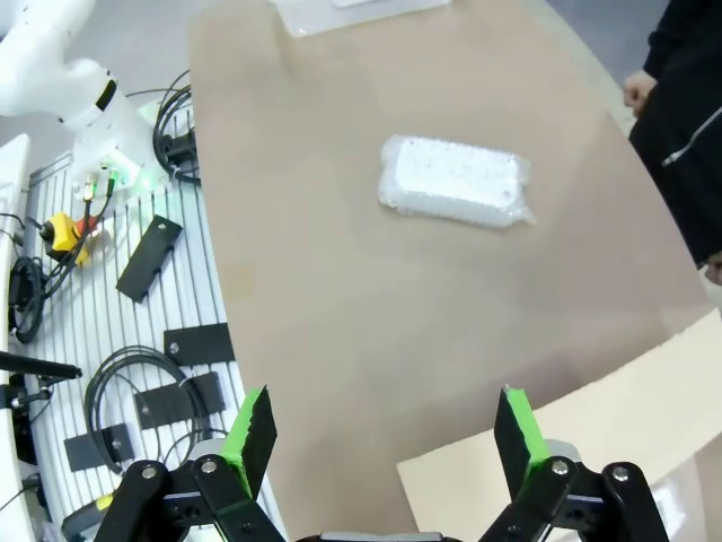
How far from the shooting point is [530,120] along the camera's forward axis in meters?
0.503

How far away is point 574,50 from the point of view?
165.6cm

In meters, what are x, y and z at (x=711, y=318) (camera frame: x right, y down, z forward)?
(0.334, 0.038, 0.285)

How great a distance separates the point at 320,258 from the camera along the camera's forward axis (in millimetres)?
465

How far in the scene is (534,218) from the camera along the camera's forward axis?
1.508 ft

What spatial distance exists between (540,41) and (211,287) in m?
0.677

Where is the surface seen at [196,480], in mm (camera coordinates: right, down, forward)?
(-41, 50, 87)

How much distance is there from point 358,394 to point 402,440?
6.7 cm

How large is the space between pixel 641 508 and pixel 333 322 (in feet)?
1.262

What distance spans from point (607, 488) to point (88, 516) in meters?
0.724

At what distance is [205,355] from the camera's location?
0.575m

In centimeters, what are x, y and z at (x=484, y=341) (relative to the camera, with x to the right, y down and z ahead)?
(13.3, 6.7, 42.3)

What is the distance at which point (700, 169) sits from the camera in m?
0.449

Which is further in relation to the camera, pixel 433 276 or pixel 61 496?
pixel 61 496

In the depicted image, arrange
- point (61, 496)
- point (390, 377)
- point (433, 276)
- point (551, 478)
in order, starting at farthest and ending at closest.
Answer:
point (61, 496)
point (433, 276)
point (390, 377)
point (551, 478)

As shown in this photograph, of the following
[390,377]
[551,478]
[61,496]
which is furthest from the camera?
[61,496]

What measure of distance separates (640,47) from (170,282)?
2.531m

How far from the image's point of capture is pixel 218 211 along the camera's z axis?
1.625 feet

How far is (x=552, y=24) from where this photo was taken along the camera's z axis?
1.720 meters

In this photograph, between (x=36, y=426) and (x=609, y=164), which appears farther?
(x=36, y=426)

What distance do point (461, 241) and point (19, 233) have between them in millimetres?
875

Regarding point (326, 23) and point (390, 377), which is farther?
point (326, 23)

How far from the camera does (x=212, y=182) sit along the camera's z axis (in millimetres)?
510
